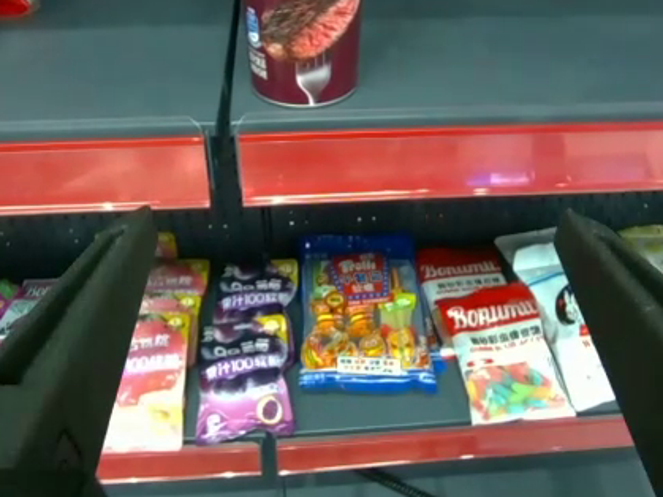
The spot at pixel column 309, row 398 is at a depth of 0.60 m.
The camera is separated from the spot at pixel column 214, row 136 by 0.28 m.
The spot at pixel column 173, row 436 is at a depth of 0.55 m.
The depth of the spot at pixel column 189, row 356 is 0.61 m.
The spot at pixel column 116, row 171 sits 0.28 m from the camera.
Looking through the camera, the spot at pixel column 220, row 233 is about 0.72 m away.
